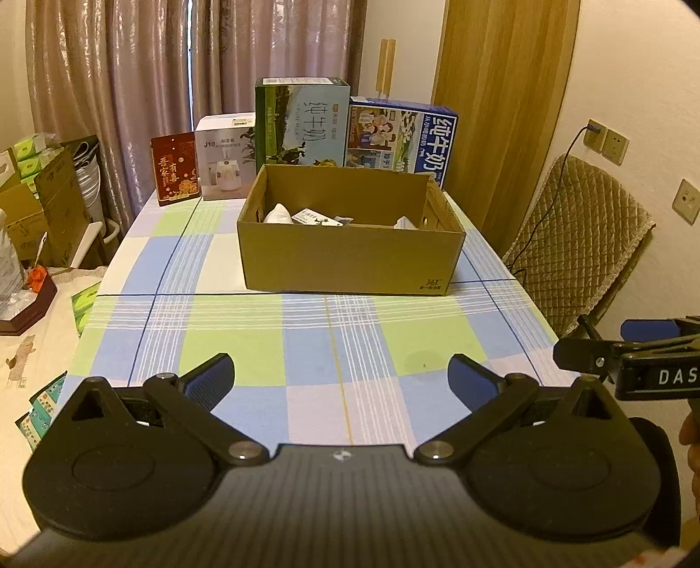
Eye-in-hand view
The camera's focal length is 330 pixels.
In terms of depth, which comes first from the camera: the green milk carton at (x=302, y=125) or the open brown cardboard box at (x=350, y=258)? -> the open brown cardboard box
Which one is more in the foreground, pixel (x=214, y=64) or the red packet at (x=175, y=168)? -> the red packet at (x=175, y=168)
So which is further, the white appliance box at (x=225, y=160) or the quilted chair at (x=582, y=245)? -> the quilted chair
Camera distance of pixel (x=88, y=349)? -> around 37.7 cm
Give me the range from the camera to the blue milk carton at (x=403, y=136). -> around 73.3 cm
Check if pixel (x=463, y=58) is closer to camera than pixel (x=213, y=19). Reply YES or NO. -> YES
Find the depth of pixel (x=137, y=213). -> around 155.1 cm
